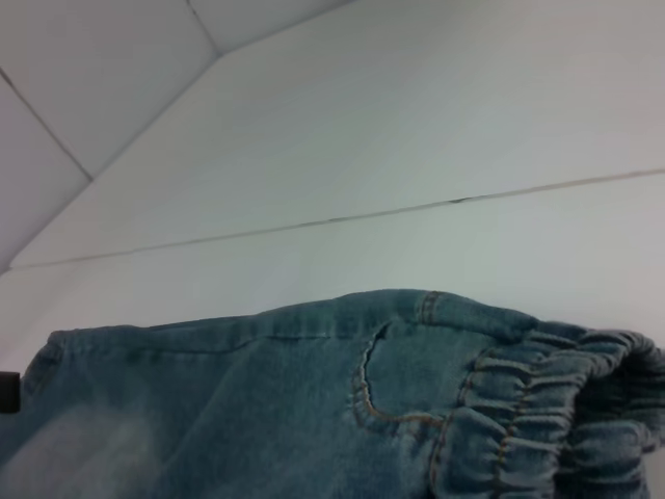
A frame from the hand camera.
Any idea how far the back pocket at (401,385) is from the point at (408,62)? [cm] 49.2 centimeters.
How distant is the point at (493,21) from the point at (28,213)? [cm] 67.2 centimeters.
Estimate the camera's range to the back pocket at (401,385). [cm] 28.7 centimeters.
Where along the depth axis is the point at (570,403), counting from the camera? [cm] 21.5 centimeters.
What depth does the camera see the point at (28,213) at? [cm] 90.0 centimeters.
Let me know the depth of the point at (514,107). [cm] 50.5 centimeters.
What depth does the camera see the point at (493,21) at? [cm] 66.7 centimeters.
